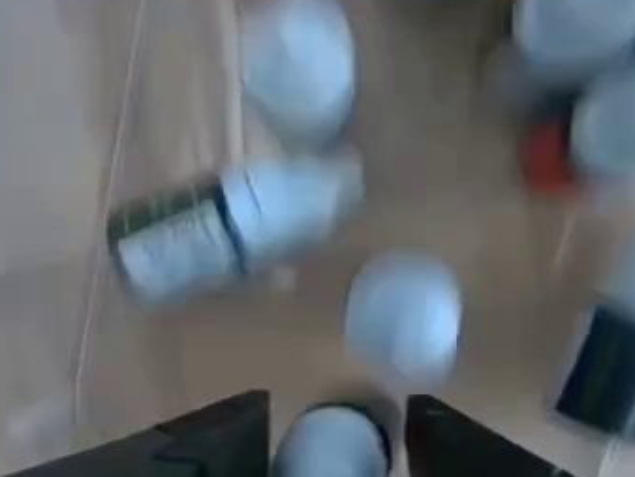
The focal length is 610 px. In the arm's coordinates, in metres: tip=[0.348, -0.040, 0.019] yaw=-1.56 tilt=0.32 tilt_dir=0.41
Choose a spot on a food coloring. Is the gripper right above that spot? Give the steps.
Food coloring: at (237, 218)
Spot straight below the gripper: (349, 394)
Gap right in the picture ≈ -0.020 m
Gap up in the picture ≈ 0.035 m
Picture right, in the arm's axes = (cos(yaw), sin(yaw)) = (cos(-1.56), sin(-1.56)) = (0.011, -1.000)
Picture up, in the arm's axes = (-sin(yaw), cos(yaw)) = (1.000, 0.011)
Move = gap right × picture right + gap up × picture up = -0.020 × (0.011, -1.000) + 0.035 × (1.000, 0.011) = (0.035, 0.020) m
New position = tip + move = (0.348, -0.040) + (0.035, 0.020) = (0.383, -0.020) m
Length of the move = √(0.035² + 0.020²) = 0.040 m
Lined up (within 0.02 m)? 0.040 ≥ 0.02, so no
